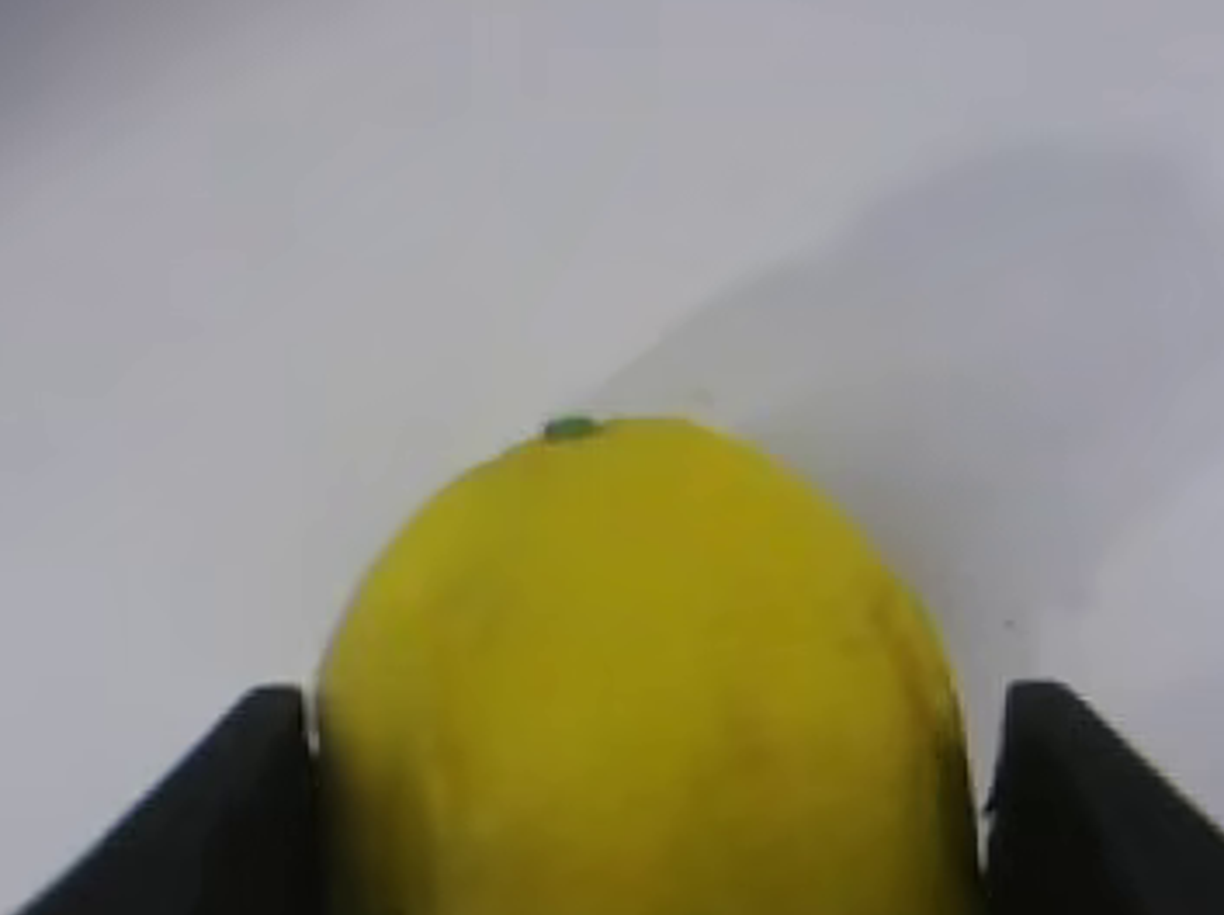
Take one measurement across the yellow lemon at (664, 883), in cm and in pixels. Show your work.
Actual size ≈ 4.4 cm
Edges: (333, 903), (977, 865)
Size in the image = √((977 − 333)² + (903 − 865)²) = 645 px
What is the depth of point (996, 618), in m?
0.16
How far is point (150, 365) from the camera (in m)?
0.15
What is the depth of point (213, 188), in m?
0.15
